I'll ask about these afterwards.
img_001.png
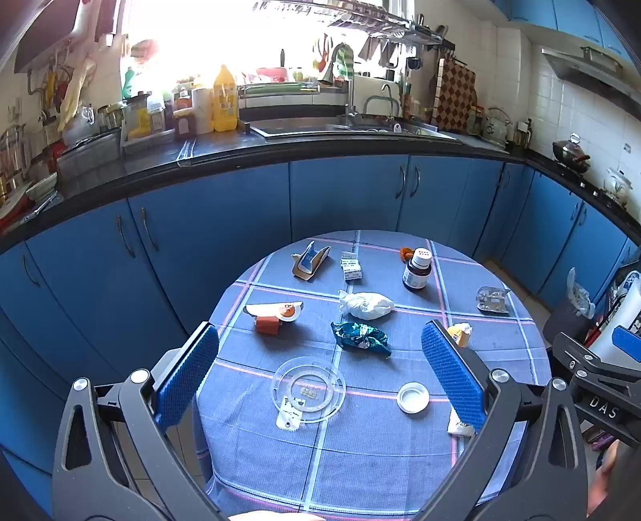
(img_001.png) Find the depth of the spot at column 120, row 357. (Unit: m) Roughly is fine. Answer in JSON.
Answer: {"estimate_m": 0.58}
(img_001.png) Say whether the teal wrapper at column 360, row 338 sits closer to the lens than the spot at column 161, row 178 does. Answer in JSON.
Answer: {"estimate": true}
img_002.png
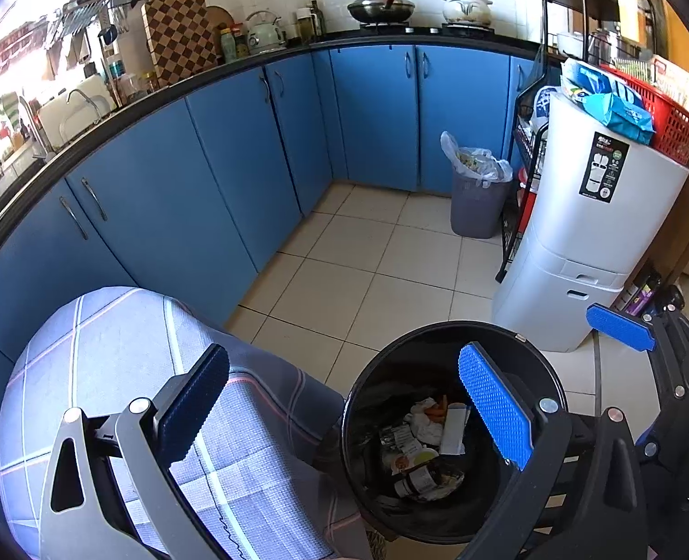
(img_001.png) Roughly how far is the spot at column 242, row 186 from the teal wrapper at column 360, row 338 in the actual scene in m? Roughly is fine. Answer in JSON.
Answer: {"estimate_m": 0.40}
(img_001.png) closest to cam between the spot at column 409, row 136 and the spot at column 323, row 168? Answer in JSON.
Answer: {"estimate": "spot at column 323, row 168"}
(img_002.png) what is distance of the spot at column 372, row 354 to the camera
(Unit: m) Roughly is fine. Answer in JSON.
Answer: {"estimate_m": 0.84}
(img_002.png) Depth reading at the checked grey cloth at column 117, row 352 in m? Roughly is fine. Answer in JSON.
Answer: {"estimate_m": 0.21}
